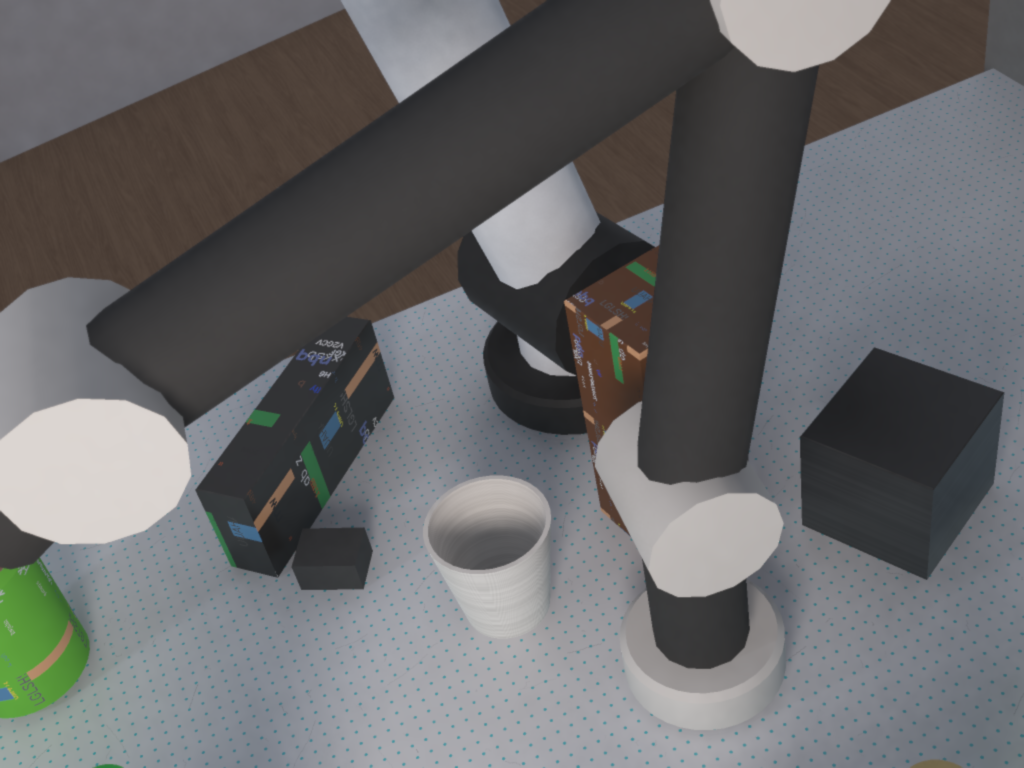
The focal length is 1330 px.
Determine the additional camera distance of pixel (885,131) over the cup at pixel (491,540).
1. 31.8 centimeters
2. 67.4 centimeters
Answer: 1
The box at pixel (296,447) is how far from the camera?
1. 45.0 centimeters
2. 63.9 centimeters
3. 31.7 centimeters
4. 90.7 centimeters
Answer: 4
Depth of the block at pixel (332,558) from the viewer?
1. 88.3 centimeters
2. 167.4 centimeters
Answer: 1
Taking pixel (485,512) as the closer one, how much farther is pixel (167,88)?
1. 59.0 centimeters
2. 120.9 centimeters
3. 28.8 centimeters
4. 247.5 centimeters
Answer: 4
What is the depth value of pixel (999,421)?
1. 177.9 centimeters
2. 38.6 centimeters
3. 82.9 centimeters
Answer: 3
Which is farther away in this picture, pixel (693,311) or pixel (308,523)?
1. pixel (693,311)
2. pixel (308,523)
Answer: 2
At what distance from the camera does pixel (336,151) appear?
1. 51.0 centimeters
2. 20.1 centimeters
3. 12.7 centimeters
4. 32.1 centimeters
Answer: 1
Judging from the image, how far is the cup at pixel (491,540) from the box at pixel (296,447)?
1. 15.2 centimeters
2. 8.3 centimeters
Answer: 1
